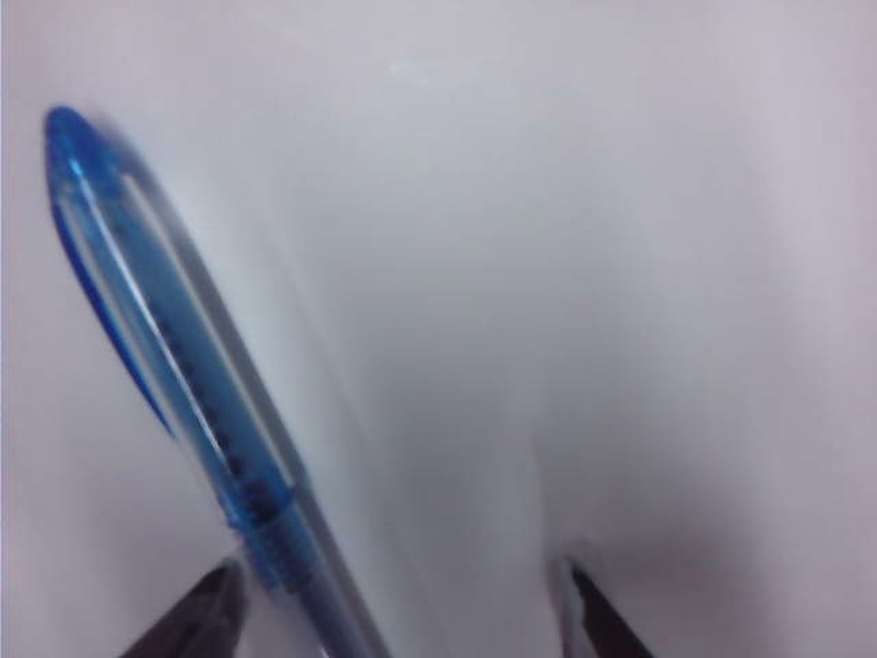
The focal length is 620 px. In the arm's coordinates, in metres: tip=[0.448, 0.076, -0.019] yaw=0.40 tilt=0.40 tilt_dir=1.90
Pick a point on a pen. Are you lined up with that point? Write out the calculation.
Pen: at (180, 372)
Where the gripper would land: (396, 510)
Error right in the picture ≈ -0.034 m
Error up in the picture ≈ 0.027 m
Picture right, in the arm's axes = (cos(yaw), sin(yaw)) = (cos(0.40), sin(0.40)) = (0.921, 0.389)
Picture up, in the arm's axes = (-sin(yaw), cos(yaw)) = (-0.389, 0.921)
Move = error right · picture right + error up · picture up = -0.034 · (0.921, 0.389) + 0.027 · (-0.389, 0.921) = (-0.042, 0.012) m
Target = tip + move = (0.448, 0.076) + (-0.042, 0.012) = (0.406, 0.088) m
Distance to move = √((-0.042)² + 0.012²) = 0.044 m
Lined up (within 0.02 m)? 0.044 ≥ 0.02, so no
